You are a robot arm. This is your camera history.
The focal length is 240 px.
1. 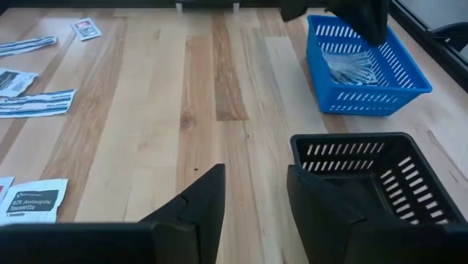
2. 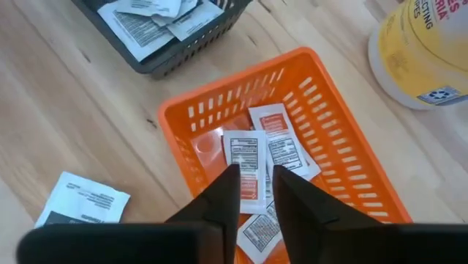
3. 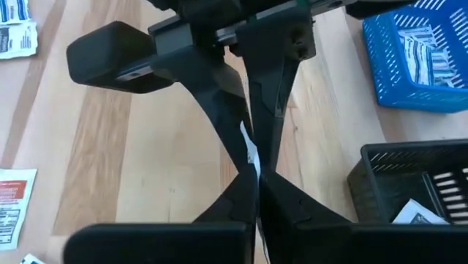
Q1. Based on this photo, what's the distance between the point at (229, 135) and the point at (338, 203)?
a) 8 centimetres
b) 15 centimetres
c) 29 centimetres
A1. b) 15 centimetres

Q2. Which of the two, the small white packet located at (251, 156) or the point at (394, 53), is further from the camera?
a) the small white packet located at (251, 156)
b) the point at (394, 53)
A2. b) the point at (394, 53)

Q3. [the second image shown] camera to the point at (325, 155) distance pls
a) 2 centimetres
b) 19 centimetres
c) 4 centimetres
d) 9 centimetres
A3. b) 19 centimetres

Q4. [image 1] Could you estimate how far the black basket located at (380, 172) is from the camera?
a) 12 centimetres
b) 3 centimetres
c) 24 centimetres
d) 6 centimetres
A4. c) 24 centimetres

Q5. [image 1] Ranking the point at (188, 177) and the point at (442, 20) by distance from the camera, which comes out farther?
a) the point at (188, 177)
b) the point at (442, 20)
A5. b) the point at (442, 20)

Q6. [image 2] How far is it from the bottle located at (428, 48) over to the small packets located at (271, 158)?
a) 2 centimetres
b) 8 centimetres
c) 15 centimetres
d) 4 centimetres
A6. c) 15 centimetres

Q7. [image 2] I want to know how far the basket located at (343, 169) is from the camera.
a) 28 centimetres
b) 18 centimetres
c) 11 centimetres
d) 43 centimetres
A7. b) 18 centimetres

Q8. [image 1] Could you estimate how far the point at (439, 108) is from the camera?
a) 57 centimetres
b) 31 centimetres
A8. b) 31 centimetres

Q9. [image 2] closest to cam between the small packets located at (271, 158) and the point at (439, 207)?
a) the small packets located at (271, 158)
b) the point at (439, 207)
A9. a) the small packets located at (271, 158)

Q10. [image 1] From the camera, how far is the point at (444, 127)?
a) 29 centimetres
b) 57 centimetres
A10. a) 29 centimetres

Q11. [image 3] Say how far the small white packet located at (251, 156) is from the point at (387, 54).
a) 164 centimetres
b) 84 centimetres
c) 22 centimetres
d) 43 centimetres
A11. c) 22 centimetres

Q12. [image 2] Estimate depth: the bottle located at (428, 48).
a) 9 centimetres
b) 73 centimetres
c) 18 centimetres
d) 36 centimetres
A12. c) 18 centimetres

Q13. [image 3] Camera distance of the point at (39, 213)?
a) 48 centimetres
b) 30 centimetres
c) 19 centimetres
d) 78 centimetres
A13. c) 19 centimetres

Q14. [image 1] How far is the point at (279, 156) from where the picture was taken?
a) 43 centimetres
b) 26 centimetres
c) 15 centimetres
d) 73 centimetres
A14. b) 26 centimetres

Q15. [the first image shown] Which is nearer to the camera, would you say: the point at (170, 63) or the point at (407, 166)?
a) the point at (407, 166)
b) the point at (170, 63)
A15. a) the point at (407, 166)

